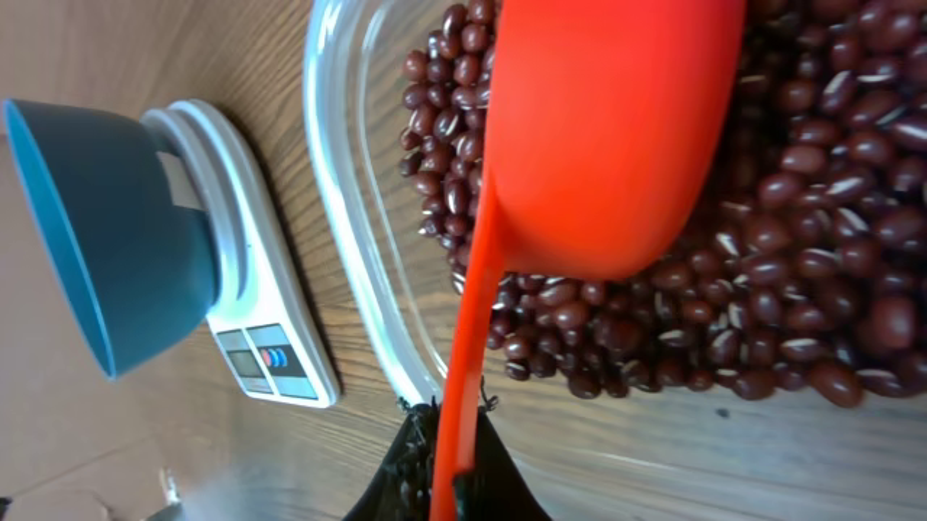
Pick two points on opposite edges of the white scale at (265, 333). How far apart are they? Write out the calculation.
Physical span ≈ 20.9 cm
Opposite edges: (181, 102), (291, 402)
Span in pixels = √((291 - 181)² + (402 - 102)²) = 320 px
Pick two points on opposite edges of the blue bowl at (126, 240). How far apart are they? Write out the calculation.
Physical span ≈ 13.8 cm
Opposite edges: (75, 107), (172, 344)
Span in pixels = √((172 - 75)² + (344 - 107)²) = 256 px
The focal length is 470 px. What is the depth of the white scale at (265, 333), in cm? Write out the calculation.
Depth = focal length × physical span / span in pixels = 470 × 20.9 / 320 = 30.7 cm
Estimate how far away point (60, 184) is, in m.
0.212
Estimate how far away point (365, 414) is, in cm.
28.8
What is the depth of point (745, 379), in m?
0.086
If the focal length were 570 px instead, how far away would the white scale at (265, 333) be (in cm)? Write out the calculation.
Depth = focal length × physical span / span in pixels = 570 × 20.9 / 320 = 37.2 cm
